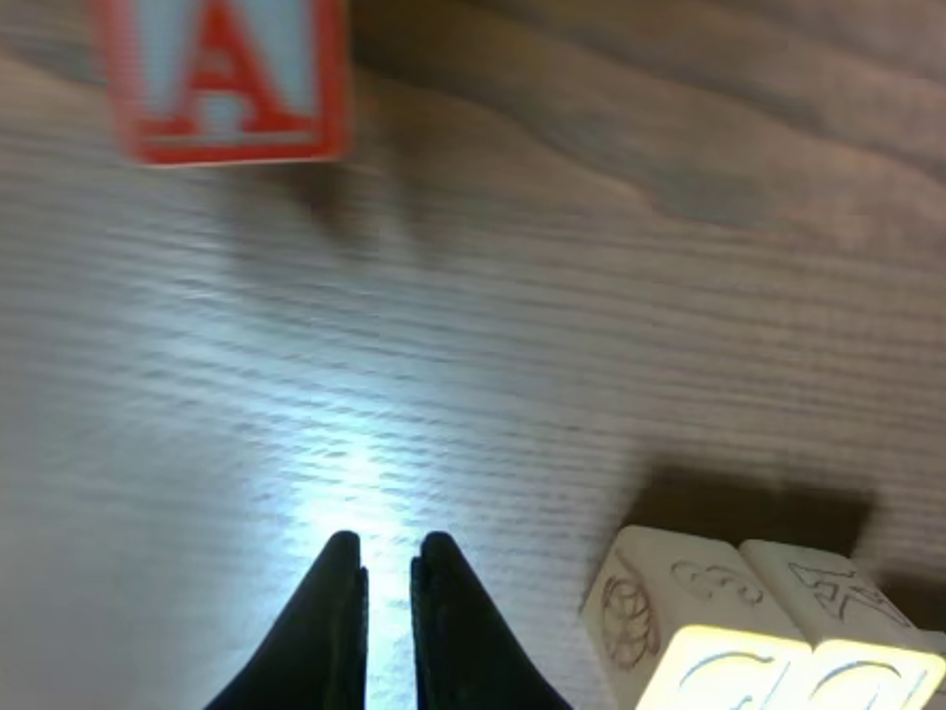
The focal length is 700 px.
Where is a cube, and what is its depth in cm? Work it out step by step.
Position in the image: (699, 642)
Endpoints: (582, 618), (787, 618)
Size in the image = 787 − 582 = 205 px
Physical size ≈ 4.2 cm
Depth = focal length × physical size / size in the image = 700 × 4.2 / 205 = 14.3 cm
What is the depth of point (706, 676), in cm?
13.4
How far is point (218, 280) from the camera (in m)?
0.130
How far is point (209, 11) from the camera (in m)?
0.086
